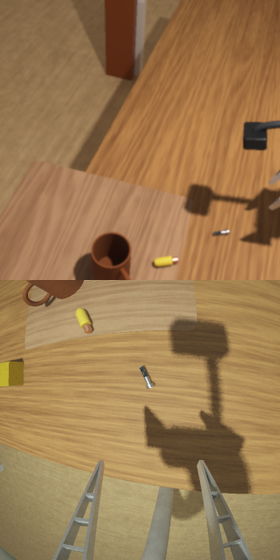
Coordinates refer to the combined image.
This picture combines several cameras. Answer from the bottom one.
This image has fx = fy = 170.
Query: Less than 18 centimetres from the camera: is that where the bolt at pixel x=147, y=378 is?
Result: no
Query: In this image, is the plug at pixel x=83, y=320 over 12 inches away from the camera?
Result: no
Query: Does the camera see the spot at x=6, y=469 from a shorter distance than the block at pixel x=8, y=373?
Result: no
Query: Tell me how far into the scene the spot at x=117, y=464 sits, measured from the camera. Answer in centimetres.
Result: Close to 28.5 centimetres.
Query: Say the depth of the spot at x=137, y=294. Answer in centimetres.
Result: 21.9 centimetres, roughly.
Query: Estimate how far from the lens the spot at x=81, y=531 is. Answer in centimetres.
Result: It's 143.8 centimetres away.
